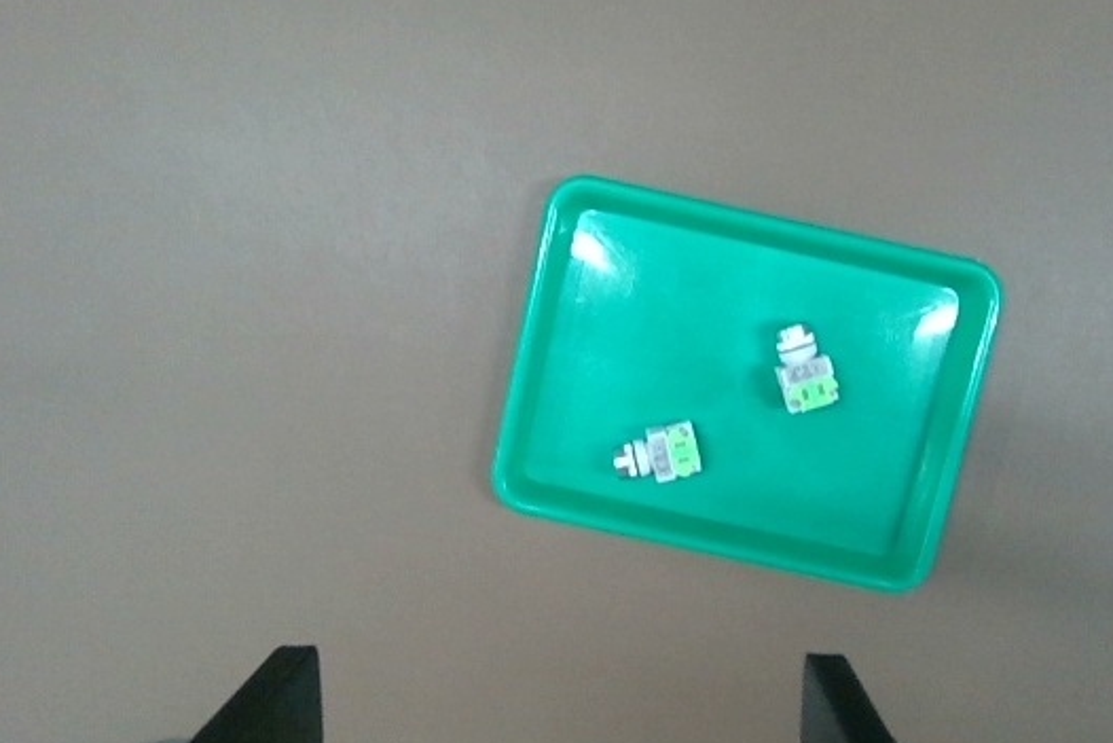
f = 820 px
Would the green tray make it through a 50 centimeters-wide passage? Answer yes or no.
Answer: Yes
